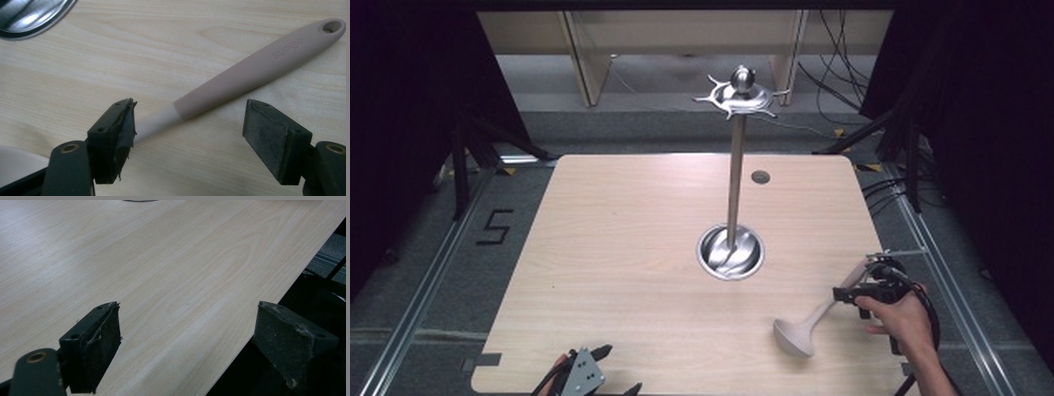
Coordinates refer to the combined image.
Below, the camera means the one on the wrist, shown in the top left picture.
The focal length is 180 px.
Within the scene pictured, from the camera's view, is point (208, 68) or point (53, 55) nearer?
point (208, 68)

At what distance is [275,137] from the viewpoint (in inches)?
2.87

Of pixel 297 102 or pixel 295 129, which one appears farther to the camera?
pixel 297 102

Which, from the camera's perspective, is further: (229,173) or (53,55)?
(53,55)

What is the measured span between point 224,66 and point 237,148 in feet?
0.208

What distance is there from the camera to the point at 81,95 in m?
0.161

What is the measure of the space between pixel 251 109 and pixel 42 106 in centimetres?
18.2

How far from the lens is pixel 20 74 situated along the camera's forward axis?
180 mm

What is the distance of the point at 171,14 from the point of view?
16.0 cm

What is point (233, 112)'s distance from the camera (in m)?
0.134

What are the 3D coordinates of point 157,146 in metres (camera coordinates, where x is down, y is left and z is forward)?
(0.038, 0.012, 0.140)

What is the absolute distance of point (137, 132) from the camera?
5.36 inches

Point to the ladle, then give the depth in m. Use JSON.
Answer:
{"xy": [245, 74], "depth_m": 0.125}

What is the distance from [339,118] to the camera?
0.396ft

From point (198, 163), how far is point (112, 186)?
7.1cm

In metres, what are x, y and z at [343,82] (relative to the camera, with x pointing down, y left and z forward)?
(-0.011, -0.120, 0.124)

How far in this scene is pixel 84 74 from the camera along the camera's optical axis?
16.5 centimetres
